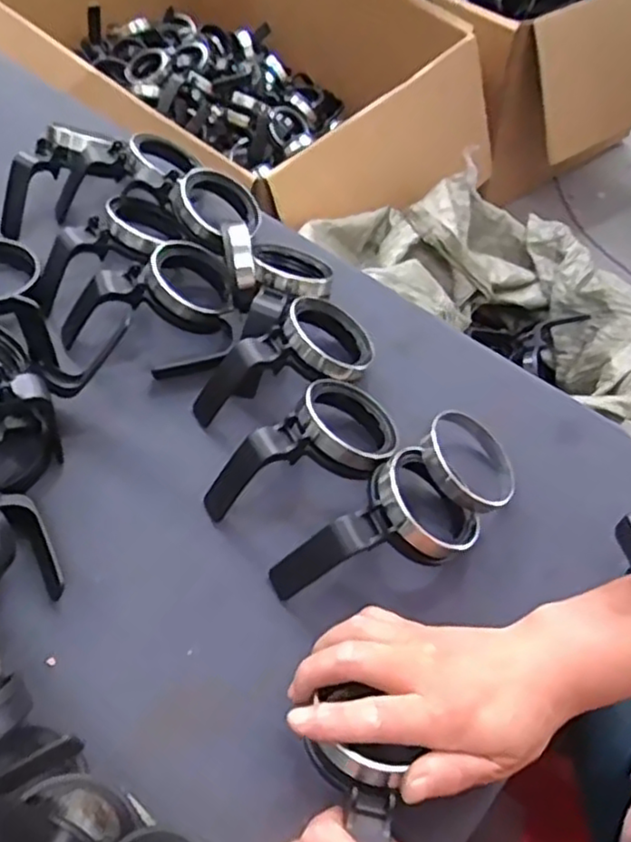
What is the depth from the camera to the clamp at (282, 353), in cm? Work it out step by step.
Edge pixels: (193, 407), (373, 351)
Actual size parallel to the image plane: about 14.1 cm
Size in the image = sqrt((373 - 193)^2 + (407 - 351)^2) = 189 px
Focal length: about 670 px
Distance from the camera = focal length * actual size / size in the image = 670 * 14.1 / 189 = 50.0 cm
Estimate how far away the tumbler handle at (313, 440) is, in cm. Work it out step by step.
Edge pixels: (216, 521), (370, 395)
Actual size parallel to the image plane: about 13.4 cm
Size in the image = sqrt((370 - 216)^2 + (521 - 395)^2) = 199 px
Distance from the camera = focal length * actual size / size in the image = 670 * 13.4 / 199 = 45.1 cm
